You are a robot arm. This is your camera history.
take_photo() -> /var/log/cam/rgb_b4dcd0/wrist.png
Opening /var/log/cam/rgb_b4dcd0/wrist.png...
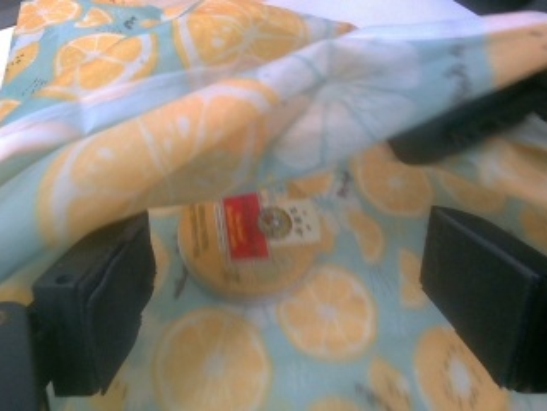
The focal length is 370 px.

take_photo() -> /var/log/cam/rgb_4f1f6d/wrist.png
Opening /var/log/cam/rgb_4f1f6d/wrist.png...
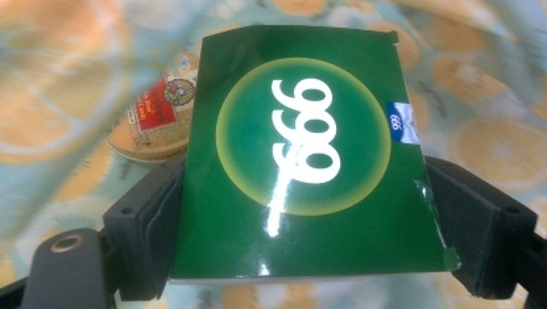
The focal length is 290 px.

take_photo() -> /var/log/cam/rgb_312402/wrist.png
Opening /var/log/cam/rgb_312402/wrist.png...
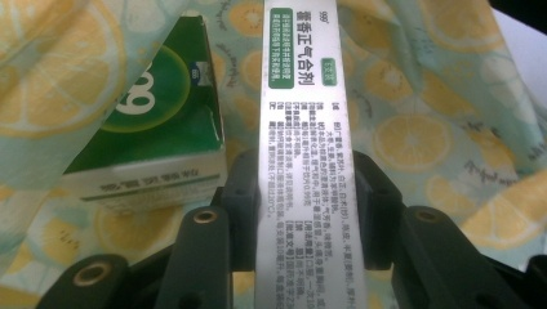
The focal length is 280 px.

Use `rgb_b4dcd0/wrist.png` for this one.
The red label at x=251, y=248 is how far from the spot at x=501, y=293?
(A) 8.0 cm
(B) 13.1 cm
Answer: (B)
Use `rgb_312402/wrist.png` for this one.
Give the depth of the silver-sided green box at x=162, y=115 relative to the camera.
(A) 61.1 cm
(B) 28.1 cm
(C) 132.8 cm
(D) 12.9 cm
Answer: (D)
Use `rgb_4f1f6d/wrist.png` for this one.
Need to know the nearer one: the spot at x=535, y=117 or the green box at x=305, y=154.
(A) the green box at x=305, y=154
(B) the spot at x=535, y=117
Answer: (A)
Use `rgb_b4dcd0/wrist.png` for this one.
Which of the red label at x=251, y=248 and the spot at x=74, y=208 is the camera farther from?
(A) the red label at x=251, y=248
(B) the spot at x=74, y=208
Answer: (A)
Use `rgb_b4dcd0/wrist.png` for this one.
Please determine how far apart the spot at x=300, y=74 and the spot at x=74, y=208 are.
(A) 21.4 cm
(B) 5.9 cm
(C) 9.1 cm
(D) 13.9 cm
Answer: (B)
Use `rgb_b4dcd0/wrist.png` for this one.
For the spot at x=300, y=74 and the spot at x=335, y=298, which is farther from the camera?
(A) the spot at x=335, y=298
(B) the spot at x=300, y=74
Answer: (A)
